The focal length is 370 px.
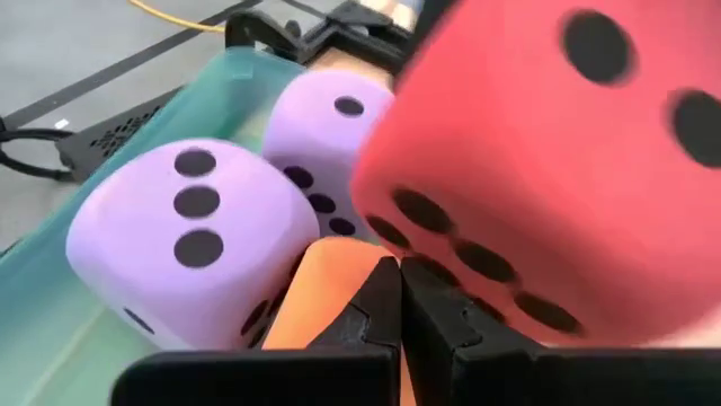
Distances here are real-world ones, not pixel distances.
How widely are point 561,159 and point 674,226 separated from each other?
2.6 centimetres

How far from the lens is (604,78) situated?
0.220 feet

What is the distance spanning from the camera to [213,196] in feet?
0.44

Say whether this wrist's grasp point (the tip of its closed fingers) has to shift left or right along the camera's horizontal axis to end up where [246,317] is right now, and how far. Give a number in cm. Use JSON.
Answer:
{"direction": "left", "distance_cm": 5.0}

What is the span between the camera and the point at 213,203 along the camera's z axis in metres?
0.13

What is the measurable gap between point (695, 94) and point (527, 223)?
4.1cm

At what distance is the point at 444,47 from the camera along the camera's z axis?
0.07 metres

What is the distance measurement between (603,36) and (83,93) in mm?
1691

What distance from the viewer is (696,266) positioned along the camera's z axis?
0.222 ft

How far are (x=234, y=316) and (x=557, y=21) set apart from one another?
4.65 inches

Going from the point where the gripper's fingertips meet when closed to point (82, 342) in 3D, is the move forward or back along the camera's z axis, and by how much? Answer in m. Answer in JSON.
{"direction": "forward", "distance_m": 0.061}

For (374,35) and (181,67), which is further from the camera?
(181,67)

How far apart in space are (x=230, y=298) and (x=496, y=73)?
0.10 metres

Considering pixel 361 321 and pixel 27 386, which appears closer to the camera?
pixel 361 321

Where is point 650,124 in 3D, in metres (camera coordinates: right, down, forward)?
(0.054, -0.016, 0.068)

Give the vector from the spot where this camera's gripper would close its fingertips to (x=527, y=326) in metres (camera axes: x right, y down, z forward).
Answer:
(0.034, 0.013, -0.011)

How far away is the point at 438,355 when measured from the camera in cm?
6.7

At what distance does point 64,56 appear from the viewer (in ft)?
4.57

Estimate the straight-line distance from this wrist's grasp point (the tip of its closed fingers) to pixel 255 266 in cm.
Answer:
4.9

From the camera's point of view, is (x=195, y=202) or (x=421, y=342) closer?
(x=421, y=342)

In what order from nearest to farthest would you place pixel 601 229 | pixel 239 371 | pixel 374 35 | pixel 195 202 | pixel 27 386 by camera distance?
pixel 239 371 < pixel 601 229 < pixel 195 202 < pixel 27 386 < pixel 374 35

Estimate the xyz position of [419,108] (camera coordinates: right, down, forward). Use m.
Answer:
(0.011, -0.019, 0.071)

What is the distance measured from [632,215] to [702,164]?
0.060 ft

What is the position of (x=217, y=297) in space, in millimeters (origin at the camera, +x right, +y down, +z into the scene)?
(-47, 29, 117)

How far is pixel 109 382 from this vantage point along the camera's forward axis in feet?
0.54

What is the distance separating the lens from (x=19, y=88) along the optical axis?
1.25 metres

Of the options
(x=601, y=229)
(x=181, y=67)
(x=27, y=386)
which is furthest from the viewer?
(x=181, y=67)
